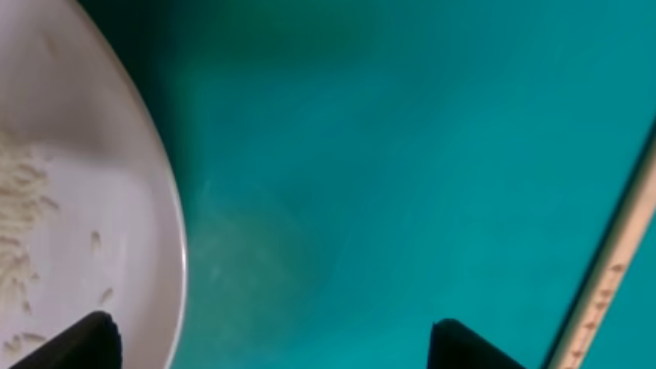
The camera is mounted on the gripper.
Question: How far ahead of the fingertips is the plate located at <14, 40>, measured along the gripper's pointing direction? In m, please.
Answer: 0.036 m.

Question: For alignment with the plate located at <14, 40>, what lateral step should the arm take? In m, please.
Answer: 0.055 m to the left.

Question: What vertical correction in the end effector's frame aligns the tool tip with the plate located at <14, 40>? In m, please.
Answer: 0.049 m up.

